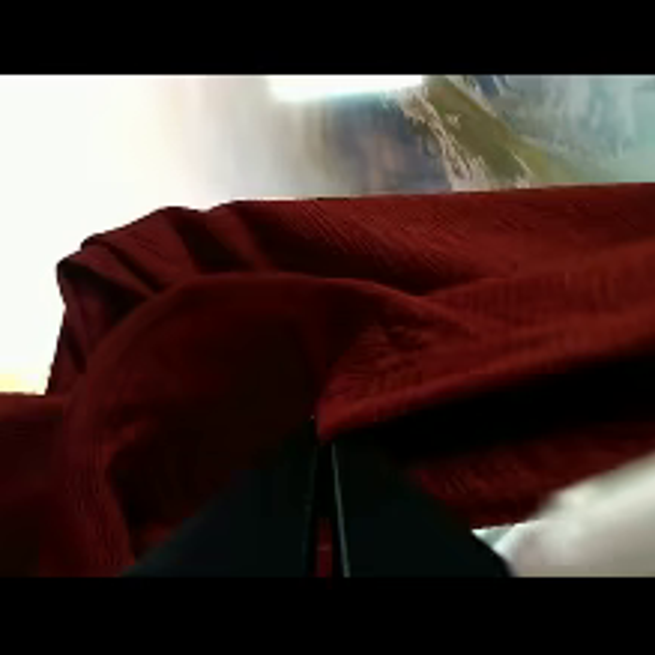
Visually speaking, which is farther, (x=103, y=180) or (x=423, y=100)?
(x=423, y=100)

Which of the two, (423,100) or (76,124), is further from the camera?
(423,100)

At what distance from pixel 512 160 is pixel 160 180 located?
0.39 m

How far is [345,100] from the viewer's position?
0.52 m

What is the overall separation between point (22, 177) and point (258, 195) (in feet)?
0.49

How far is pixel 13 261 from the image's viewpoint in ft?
1.12

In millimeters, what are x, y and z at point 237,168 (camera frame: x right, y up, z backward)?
(-55, 98, -443)

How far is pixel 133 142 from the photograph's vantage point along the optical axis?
1.299 feet

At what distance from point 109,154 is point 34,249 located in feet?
0.23

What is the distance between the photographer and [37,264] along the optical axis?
35.0 centimetres

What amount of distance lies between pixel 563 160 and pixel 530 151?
6.1cm

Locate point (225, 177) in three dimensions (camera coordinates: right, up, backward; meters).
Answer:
(-0.062, 0.091, -0.436)

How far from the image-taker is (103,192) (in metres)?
0.38

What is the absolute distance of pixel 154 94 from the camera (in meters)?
0.41

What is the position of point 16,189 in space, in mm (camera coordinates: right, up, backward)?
(-152, 68, -348)

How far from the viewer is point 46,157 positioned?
0.36 meters

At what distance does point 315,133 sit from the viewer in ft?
1.63

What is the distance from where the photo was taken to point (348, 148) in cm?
52.0

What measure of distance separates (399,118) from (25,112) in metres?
0.30

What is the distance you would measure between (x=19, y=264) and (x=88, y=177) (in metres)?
0.06

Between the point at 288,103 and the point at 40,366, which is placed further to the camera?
the point at 288,103
